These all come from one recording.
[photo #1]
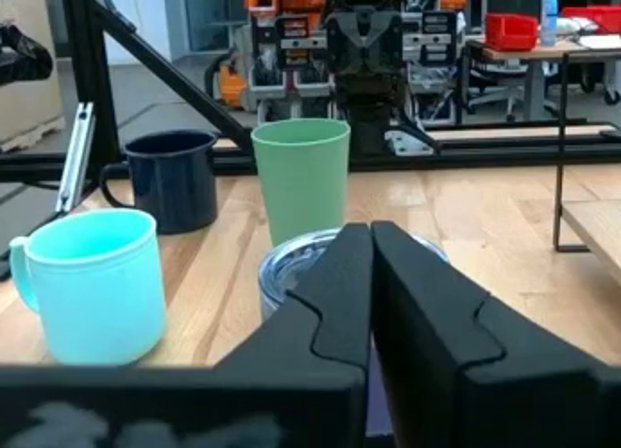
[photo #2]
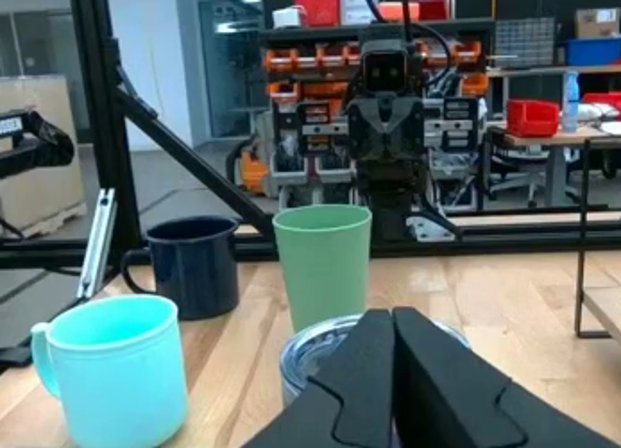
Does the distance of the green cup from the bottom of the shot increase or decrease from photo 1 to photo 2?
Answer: Decrease
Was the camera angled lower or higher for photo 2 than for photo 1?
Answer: Higher
